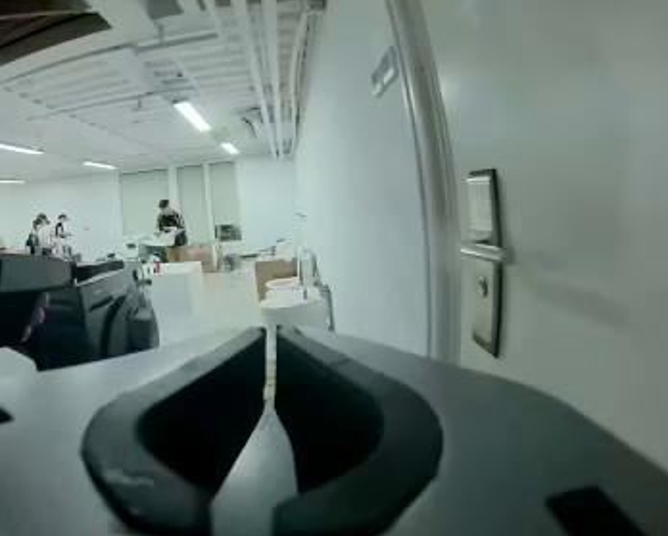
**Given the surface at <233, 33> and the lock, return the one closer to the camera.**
the lock

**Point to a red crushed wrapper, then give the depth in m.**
I can't answer that: there isn't a red crushed wrapper in the photo.

